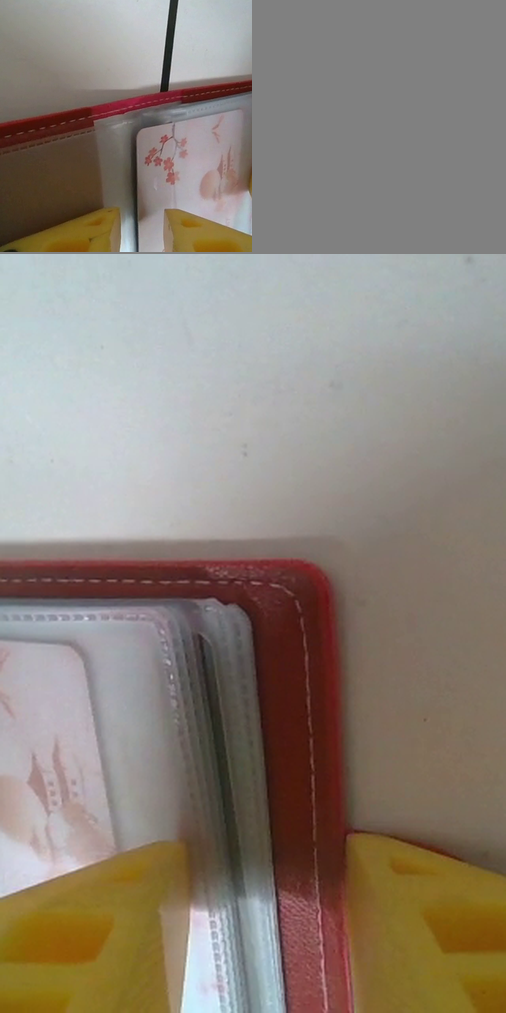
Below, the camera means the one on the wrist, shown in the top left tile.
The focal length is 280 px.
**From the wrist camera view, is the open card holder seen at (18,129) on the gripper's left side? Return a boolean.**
True

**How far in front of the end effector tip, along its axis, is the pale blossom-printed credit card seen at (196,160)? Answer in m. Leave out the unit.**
0.028

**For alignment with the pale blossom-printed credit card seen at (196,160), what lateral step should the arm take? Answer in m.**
right 0.023

